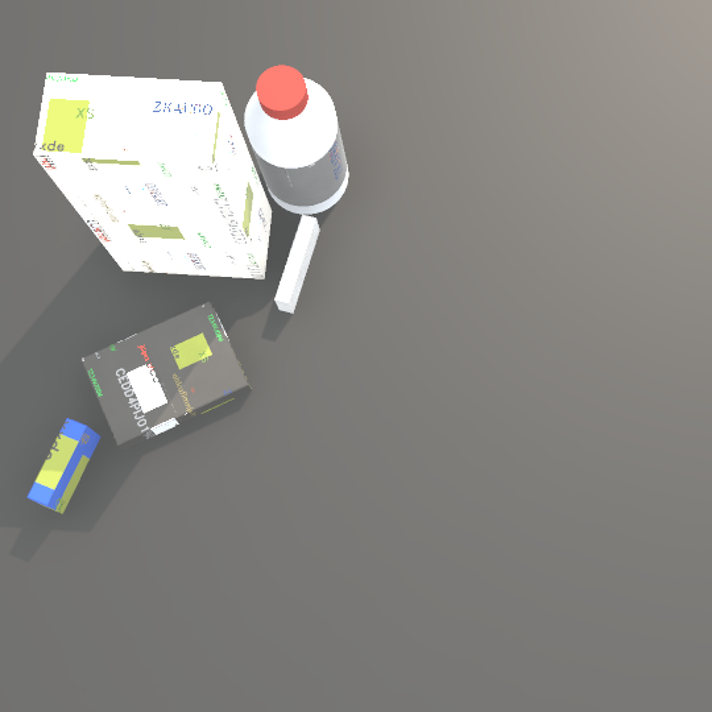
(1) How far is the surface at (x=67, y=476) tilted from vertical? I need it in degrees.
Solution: 1
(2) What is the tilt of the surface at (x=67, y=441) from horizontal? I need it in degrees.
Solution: 1
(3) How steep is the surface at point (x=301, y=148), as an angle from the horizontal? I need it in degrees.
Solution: 59
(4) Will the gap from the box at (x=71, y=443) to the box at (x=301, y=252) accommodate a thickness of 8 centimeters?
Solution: yes
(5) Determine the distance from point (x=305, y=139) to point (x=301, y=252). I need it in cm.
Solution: 9
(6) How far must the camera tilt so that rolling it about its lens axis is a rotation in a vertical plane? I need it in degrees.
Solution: 74
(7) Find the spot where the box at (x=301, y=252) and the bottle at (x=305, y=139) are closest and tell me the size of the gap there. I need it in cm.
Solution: 1
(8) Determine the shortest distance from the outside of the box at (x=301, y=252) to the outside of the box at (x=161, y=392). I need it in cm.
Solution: 4
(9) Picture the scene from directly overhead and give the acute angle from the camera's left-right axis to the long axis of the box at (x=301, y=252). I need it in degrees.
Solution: 73
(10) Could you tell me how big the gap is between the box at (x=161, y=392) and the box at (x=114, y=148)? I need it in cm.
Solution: 2
